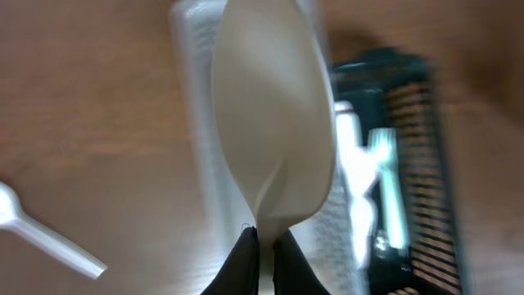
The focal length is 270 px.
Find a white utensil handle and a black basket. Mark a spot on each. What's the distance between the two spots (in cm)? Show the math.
White utensil handle: at (57, 246), depth ≈ 28.4 cm
Black basket: at (382, 81), depth ≈ 32.6 cm
Offset in the image plane ≈ 41.4 cm
Depth offset = 32.6 - 28.4 = 4.2 cm
Distance = √(offset in the image plane² + depth offset²) = √(41.4² + 4.2²) = 41.6 cm
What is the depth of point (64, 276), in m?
0.285
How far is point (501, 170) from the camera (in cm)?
39.4
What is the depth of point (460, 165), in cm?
38.1
